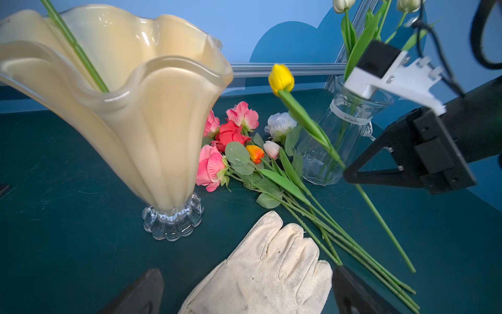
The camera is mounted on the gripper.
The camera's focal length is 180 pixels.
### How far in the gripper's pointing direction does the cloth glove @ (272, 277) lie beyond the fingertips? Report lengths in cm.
9.0 centimetres

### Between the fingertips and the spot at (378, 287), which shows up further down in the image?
The spot at (378, 287)

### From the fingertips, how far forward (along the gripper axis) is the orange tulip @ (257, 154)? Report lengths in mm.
258 millimetres

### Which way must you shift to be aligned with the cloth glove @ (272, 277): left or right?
Right

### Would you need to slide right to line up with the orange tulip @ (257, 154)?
Yes

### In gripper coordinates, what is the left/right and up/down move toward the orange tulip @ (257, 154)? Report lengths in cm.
1.8 centimetres to the right, then 4.7 centimetres down

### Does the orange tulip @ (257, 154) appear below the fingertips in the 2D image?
No

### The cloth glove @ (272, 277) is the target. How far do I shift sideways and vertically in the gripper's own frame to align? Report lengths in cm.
3.4 centimetres to the right, then 14.7 centimetres down

